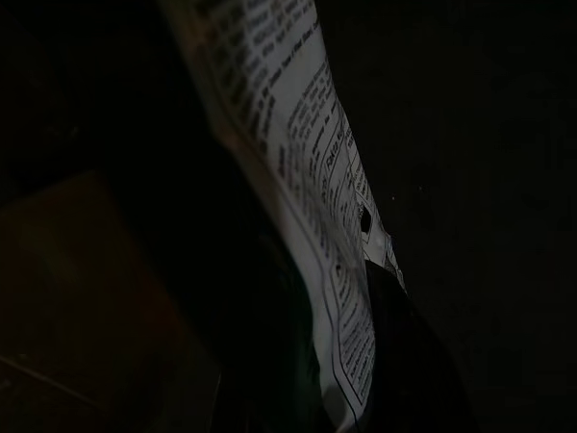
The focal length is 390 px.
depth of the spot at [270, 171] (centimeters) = 6
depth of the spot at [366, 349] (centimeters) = 7
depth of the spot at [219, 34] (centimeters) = 5
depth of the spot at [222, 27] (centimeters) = 5
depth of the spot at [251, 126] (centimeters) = 5
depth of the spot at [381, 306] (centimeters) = 8
